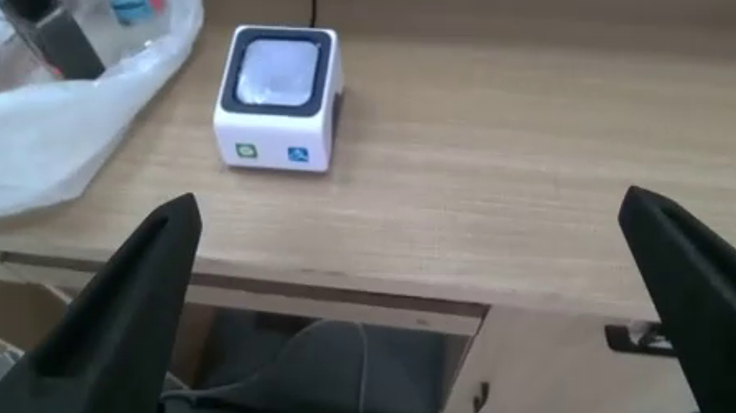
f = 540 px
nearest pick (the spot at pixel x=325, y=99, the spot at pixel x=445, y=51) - the spot at pixel x=325, y=99
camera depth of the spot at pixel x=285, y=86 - 45.4 cm
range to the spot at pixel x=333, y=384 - 107.0 cm
